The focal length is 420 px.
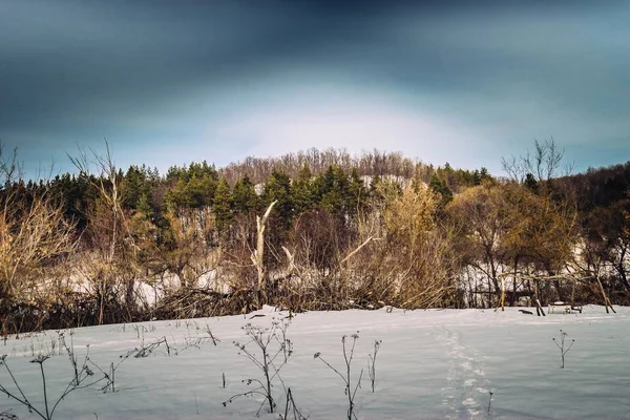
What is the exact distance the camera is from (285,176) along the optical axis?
56.8 m

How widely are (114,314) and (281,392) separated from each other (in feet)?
39.1

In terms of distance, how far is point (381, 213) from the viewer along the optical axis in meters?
27.2

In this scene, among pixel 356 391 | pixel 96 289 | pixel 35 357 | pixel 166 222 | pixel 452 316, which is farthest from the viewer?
pixel 166 222

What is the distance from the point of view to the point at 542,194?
86.0 ft

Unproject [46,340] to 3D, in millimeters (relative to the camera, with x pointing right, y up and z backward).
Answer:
(-5567, -2713, -8688)

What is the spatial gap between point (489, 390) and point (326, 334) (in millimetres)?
4614

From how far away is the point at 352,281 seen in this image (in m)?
15.1

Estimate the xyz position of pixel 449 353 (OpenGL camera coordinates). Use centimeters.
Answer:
(180, -191, -558)

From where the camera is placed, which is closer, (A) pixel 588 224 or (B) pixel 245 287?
(B) pixel 245 287

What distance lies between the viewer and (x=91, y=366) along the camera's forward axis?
5.50 meters

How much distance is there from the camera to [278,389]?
4262 millimetres

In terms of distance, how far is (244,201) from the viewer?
50406 mm

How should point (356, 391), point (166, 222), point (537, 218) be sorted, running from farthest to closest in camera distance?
point (166, 222), point (537, 218), point (356, 391)

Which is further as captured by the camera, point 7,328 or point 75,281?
point 75,281

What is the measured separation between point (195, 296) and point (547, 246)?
18826mm

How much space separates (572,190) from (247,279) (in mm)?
27774

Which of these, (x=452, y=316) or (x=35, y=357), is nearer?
(x=35, y=357)

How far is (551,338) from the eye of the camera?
622cm

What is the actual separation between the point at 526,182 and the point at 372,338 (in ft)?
94.7

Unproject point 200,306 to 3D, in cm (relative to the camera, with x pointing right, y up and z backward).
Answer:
(-410, -343, -1493)

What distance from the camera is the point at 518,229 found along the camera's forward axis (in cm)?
2417

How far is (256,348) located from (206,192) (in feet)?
171
